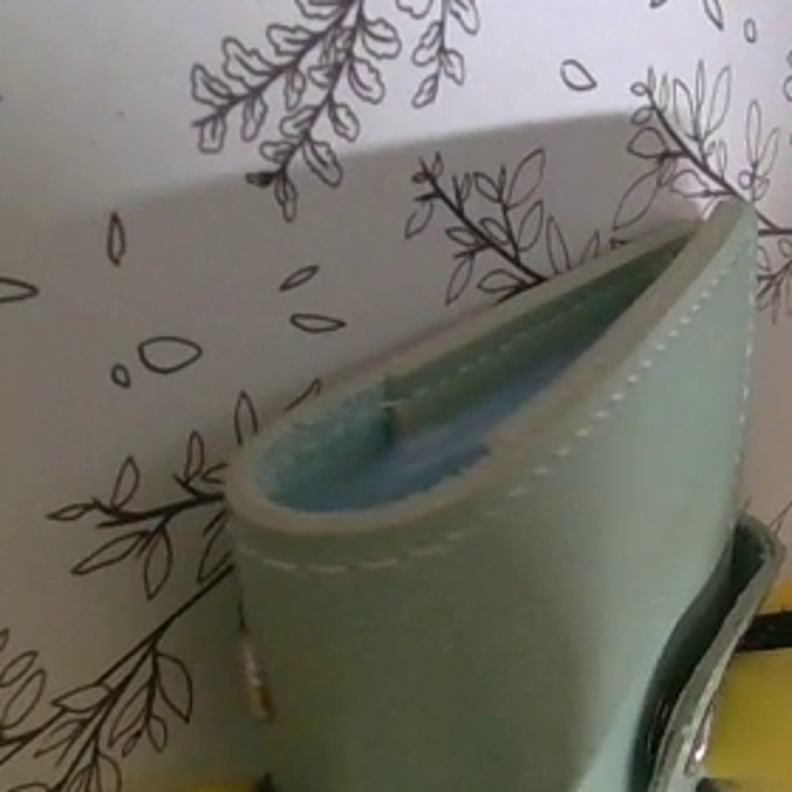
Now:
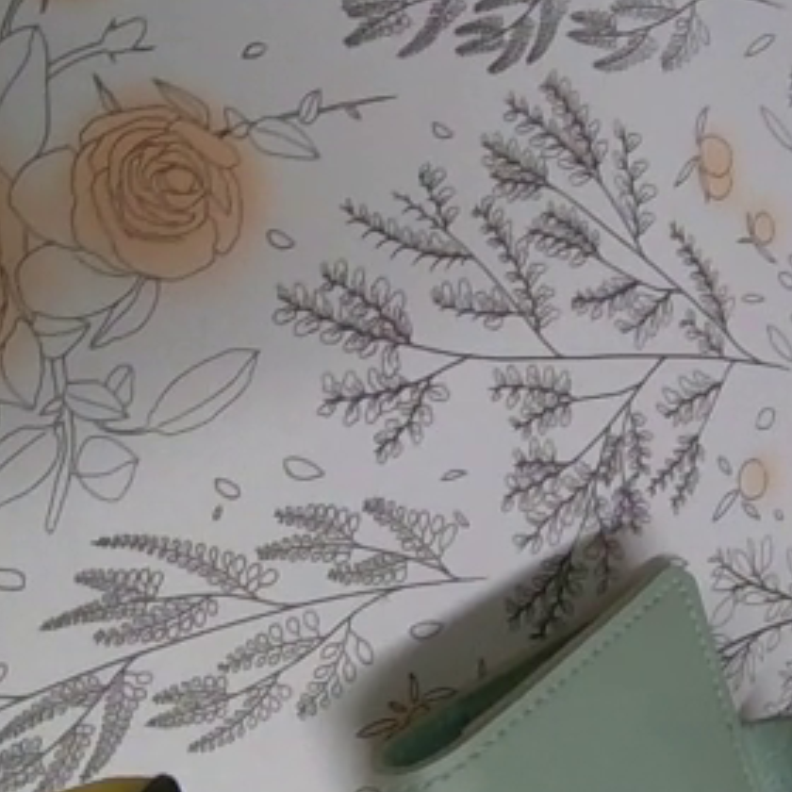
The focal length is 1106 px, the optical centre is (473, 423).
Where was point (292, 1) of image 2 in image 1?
out of view
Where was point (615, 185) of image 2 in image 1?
out of view
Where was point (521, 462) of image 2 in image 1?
out of view
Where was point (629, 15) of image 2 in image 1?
out of view
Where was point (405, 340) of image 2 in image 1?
out of view
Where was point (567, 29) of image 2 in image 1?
out of view
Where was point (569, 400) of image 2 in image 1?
out of view
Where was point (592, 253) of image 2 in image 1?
out of view
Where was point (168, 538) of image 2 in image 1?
out of view
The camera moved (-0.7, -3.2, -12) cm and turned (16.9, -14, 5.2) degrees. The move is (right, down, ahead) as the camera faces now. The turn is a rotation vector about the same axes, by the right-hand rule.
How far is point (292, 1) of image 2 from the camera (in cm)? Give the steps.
In image 1: out of view, so can't triangulate
Depth by eye ≈ 17.8 cm
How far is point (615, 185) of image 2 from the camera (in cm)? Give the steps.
In image 1: out of view, so can't triangulate
Depth by eye ≈ 21.7 cm
